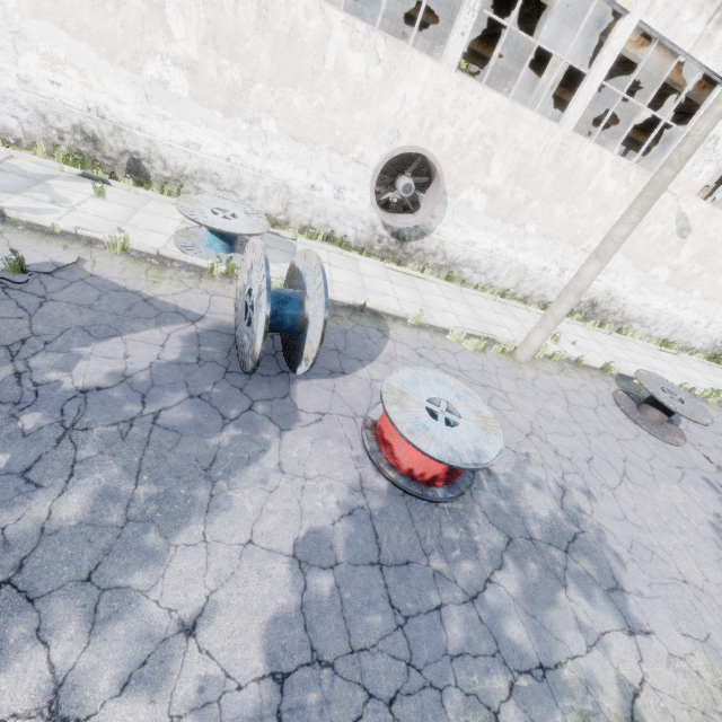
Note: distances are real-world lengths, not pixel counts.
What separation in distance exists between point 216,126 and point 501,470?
426 inches

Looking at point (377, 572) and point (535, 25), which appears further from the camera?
point (535, 25)

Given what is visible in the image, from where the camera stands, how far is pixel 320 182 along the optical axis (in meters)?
10.8

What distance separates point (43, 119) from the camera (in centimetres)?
905

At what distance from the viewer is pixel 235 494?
14.4ft

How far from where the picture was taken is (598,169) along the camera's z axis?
1158cm

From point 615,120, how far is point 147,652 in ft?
113

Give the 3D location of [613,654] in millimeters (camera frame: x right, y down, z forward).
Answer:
(3162, 3686, 4527)

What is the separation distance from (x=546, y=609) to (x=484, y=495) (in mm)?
1603

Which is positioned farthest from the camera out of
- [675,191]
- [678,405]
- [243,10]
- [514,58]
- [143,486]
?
[514,58]

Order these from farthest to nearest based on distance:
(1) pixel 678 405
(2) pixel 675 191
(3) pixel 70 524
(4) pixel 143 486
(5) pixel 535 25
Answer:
1. (5) pixel 535 25
2. (2) pixel 675 191
3. (1) pixel 678 405
4. (4) pixel 143 486
5. (3) pixel 70 524

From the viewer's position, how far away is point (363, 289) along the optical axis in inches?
400

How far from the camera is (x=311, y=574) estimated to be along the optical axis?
4004mm

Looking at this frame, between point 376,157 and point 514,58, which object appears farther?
point 514,58

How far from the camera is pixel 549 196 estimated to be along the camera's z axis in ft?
39.2

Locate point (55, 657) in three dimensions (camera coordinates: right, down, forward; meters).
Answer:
(-2.43, 2.36, 2.88)

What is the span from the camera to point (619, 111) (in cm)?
2706

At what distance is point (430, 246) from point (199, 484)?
10.7m

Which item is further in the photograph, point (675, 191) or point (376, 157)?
point (675, 191)

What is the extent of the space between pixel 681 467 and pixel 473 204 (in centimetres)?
924

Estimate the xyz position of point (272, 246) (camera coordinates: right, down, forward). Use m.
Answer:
(-2.50, -3.24, 10.20)

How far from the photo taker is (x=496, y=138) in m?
10.6

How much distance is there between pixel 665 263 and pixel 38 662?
63.8 ft
